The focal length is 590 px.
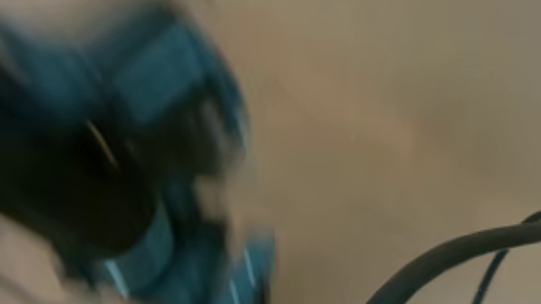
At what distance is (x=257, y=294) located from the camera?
35.7cm

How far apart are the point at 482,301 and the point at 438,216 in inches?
4.17

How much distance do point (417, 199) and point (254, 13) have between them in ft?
1.36

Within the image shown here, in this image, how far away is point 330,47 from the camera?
77.2 cm

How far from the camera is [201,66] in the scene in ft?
0.93

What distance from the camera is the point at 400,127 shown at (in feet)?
2.29

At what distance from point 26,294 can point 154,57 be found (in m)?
0.51

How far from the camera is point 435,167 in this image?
0.65 m

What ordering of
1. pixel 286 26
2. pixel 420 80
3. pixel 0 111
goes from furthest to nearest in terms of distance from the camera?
1. pixel 286 26
2. pixel 420 80
3. pixel 0 111

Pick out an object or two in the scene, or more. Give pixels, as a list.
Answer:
- single black cord (478,248)

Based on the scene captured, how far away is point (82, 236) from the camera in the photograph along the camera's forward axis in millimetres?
286

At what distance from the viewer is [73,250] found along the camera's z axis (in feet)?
0.97

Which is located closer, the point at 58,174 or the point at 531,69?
the point at 58,174

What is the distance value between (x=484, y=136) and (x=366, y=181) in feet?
0.45

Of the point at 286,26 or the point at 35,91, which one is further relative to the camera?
the point at 286,26

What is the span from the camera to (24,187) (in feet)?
0.83

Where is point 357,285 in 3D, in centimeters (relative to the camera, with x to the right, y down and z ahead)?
(8.8, 13.3, 57.4)

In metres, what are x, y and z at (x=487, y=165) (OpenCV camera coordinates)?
(0.239, 0.015, 0.627)
